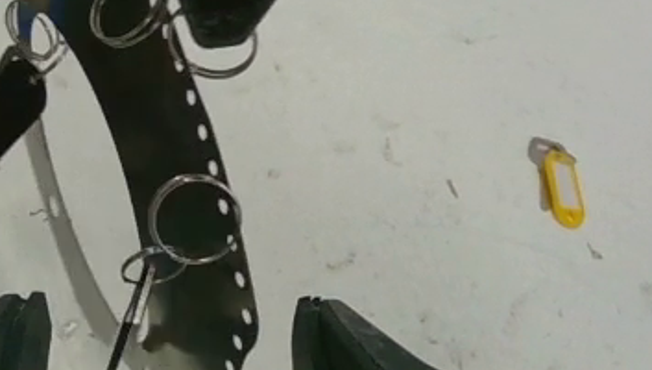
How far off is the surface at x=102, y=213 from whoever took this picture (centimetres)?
Roughly 38.9cm
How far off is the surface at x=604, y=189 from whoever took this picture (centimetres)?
Roughly 53.1cm
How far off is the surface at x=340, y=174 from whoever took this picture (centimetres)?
Roughly 45.9cm
